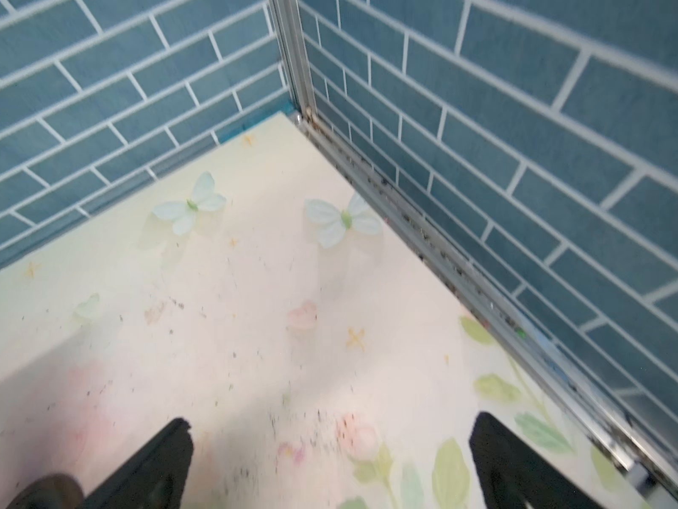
Query: Are the camera and the surface at <44, 445> separated by more than 700 mm?
Result: Nope
Query: Are the camera and the surface at <33, 53> separated by more than 200 mm?
Result: Yep
Query: Are the camera and the surface at <49, 73> separated by more than 710 mm?
Result: Nope
Query: Are the camera and the surface at <53, 145> separated by more than 200 mm?
Result: Yep
